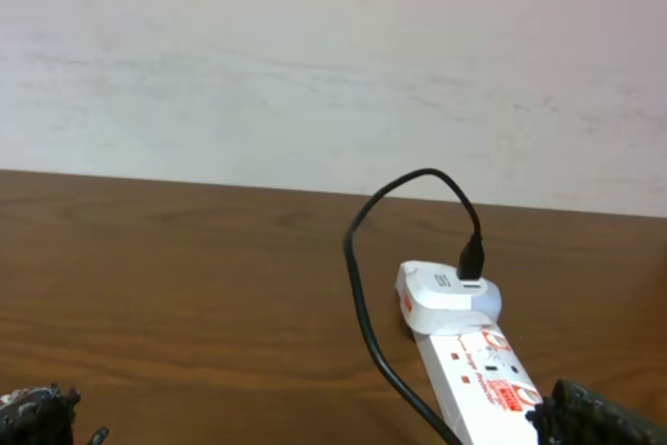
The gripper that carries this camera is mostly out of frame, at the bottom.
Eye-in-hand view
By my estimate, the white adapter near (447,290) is 35cm from the camera.
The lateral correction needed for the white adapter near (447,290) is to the right.
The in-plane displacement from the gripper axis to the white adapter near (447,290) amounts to 11cm to the right and 9cm down.
